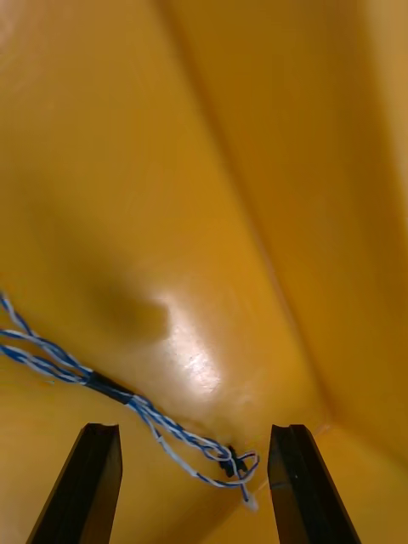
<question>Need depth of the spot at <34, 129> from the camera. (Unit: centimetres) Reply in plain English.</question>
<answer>Measured from the camera, the spot at <34, 129> is 9.9 centimetres away.</answer>
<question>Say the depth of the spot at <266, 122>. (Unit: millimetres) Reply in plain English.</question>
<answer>The range from the camera to the spot at <266, 122> is 104 millimetres.</answer>
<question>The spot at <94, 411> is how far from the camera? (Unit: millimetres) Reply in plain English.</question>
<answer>Looking through the camera, the spot at <94, 411> is about 129 millimetres away.</answer>
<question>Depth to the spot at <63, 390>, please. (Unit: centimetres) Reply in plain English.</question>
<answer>Along the camera's viewing axis, the spot at <63, 390> is 12.2 centimetres out.</answer>
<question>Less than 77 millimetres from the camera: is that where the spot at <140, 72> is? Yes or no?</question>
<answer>No.</answer>
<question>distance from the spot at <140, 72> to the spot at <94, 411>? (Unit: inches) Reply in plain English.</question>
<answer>The distance of the spot at <140, 72> from the spot at <94, 411> is about 4.8 inches.</answer>
